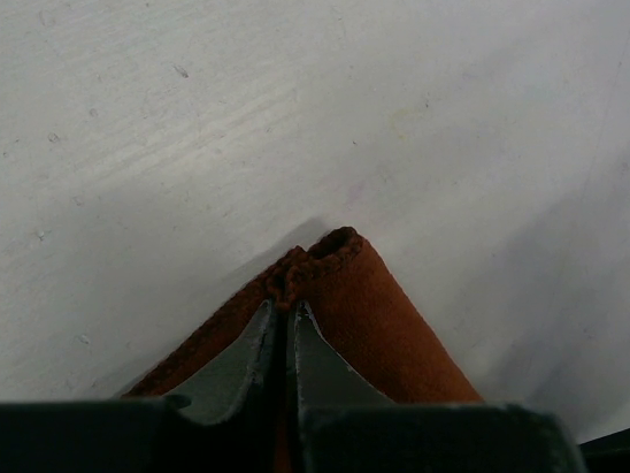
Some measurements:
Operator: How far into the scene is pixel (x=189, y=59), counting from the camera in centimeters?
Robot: 14.3 centimetres
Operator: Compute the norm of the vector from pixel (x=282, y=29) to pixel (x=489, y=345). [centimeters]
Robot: 15.2 centimetres
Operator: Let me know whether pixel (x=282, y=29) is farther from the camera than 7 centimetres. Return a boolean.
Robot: true
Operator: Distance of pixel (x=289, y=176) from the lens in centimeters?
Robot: 15.7 centimetres
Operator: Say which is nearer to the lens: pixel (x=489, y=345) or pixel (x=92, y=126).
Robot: pixel (x=92, y=126)
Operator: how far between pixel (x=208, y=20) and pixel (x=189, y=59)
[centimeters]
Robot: 1.5 centimetres
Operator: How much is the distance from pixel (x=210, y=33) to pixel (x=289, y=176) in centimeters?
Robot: 5.3 centimetres
